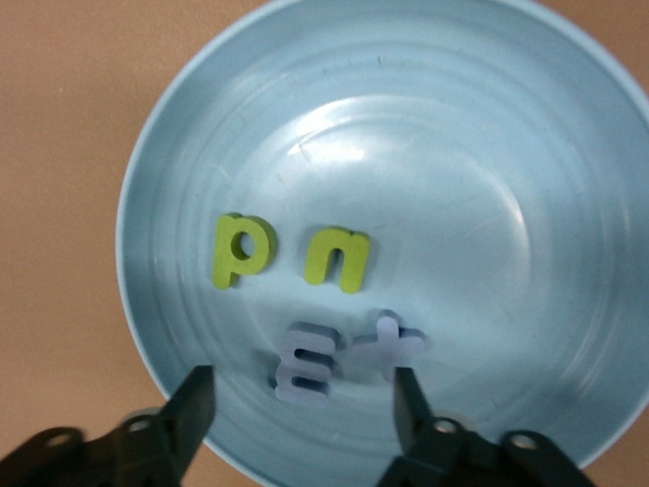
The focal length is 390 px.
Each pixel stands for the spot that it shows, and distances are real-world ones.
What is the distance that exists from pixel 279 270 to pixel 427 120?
0.084m

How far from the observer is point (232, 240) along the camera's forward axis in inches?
6.33

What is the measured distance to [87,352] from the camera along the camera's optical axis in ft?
0.651

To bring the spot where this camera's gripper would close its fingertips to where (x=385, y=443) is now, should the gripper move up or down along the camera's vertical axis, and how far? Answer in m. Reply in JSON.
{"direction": "down", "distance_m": 0.024}

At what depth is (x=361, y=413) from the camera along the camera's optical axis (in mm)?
174

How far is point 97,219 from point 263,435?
12.5 centimetres

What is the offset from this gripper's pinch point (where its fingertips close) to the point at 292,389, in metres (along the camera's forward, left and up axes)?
(0.008, 0.005, 0.000)

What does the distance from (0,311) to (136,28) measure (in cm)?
15.8

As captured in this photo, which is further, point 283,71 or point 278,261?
point 278,261

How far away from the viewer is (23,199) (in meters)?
0.184

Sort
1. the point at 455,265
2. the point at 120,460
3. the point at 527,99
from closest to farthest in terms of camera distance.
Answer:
the point at 120,460 < the point at 527,99 < the point at 455,265

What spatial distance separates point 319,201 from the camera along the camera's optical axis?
0.517 ft

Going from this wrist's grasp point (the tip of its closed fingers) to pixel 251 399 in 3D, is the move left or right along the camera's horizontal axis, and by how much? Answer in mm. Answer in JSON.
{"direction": "left", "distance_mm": 24}

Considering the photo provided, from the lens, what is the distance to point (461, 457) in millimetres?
101

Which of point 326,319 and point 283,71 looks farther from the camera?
point 326,319

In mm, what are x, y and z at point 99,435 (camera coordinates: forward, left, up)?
(210, 123, -101)

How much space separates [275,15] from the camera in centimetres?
12.5

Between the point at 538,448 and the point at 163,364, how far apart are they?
5.49 inches

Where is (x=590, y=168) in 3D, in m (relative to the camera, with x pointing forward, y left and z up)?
(0.133, -0.090, 0.027)

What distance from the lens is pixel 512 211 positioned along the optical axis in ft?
0.480

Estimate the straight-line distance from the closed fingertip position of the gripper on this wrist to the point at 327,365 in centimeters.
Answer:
1.6

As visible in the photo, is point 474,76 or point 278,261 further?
point 278,261

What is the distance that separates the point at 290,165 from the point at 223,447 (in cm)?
12.3

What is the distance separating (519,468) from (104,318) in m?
0.185

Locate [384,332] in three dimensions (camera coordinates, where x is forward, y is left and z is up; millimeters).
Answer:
(157, -23, -34)

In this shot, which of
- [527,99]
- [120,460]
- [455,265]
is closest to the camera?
[120,460]

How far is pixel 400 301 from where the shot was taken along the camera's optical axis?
16.1cm
